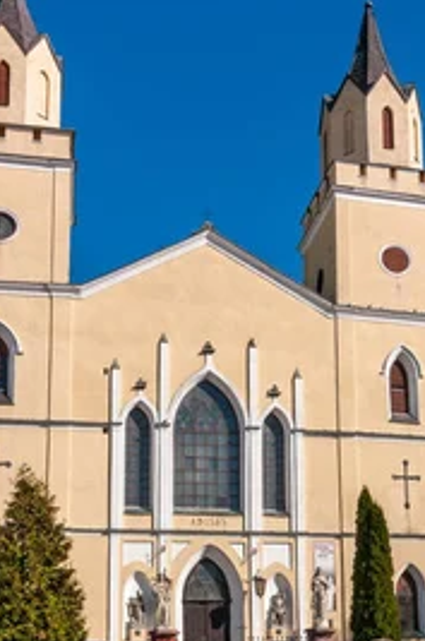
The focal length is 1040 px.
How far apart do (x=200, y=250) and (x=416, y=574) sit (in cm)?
1178

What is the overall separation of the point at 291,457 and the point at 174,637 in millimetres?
7673

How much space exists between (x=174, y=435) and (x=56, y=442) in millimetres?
3510

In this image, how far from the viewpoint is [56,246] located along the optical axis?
31384 mm

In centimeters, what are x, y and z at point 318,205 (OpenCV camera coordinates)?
(352, -379, 3540)

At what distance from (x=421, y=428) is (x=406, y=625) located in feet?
19.7

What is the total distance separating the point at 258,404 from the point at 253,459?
1700 mm

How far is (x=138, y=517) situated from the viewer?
2913 cm

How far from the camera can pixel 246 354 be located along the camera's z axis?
1238 inches

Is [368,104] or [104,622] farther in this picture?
[368,104]

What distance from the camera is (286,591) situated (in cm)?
2938

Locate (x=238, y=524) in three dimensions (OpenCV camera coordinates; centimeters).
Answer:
(77, 590, 2963)

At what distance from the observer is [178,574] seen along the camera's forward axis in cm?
2889

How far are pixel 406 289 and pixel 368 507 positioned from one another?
7696mm

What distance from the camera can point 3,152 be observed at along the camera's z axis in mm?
31859

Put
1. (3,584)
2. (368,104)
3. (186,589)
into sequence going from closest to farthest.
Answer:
(3,584) < (186,589) < (368,104)

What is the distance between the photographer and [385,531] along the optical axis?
29.3 m

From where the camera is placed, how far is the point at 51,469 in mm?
28876

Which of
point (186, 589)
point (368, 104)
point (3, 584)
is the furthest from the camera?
point (368, 104)

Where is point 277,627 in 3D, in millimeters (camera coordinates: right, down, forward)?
(1864, 8766, 28916)

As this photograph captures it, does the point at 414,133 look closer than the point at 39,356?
No

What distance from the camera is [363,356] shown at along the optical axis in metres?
32.2
